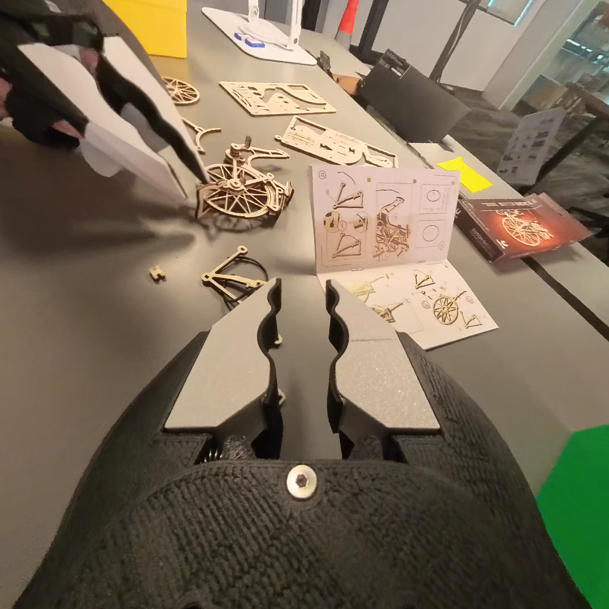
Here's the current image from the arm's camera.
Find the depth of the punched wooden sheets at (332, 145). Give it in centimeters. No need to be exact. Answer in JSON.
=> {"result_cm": 36}
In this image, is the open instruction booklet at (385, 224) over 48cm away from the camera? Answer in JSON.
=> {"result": false}
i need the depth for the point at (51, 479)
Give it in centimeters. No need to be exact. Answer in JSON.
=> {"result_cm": 11}
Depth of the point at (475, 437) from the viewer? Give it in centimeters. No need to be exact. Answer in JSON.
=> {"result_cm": 6}
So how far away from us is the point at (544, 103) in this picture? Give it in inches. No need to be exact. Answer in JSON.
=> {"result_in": 154}
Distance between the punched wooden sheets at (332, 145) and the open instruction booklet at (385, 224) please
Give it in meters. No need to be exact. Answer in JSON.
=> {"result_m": 0.19}
